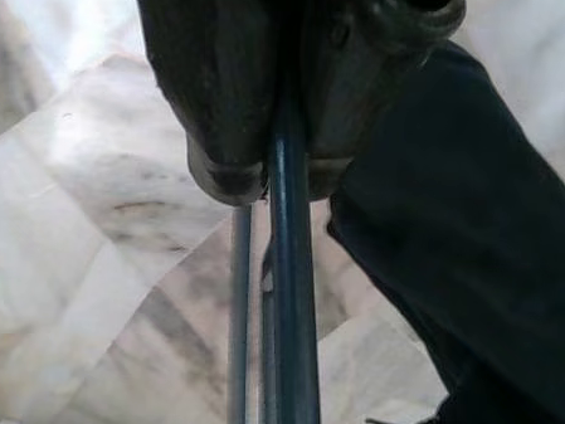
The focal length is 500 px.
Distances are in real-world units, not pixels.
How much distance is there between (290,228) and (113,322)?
0.943 metres

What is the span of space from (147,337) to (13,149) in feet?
1.384

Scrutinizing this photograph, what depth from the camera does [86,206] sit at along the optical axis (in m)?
0.830

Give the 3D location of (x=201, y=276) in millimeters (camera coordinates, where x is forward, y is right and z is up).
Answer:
(908, -148, -118)

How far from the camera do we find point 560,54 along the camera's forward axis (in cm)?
79.6

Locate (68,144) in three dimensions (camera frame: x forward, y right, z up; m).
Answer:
(0.782, -0.341, 0.109)

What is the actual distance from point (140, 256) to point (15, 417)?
1.584 feet

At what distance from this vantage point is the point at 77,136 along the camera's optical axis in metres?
0.779

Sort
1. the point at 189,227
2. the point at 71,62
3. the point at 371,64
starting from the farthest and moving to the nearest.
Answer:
the point at 189,227 > the point at 71,62 > the point at 371,64

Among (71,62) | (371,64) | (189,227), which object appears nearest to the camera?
(371,64)

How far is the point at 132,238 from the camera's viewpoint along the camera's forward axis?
86.2 centimetres

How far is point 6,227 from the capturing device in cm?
83.0

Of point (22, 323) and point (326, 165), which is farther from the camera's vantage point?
point (22, 323)

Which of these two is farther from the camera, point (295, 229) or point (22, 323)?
point (22, 323)

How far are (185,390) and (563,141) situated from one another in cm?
83.1

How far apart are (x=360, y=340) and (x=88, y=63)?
0.696m

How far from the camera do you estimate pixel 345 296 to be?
3.108 feet

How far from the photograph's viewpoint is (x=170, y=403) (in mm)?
1023

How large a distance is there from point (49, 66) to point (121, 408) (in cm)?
69.2

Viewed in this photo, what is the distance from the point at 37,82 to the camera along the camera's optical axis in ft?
2.428

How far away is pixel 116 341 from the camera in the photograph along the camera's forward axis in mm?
946

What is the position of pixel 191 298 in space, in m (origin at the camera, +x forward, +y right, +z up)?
(0.925, -0.170, -0.163)

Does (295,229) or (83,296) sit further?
(83,296)
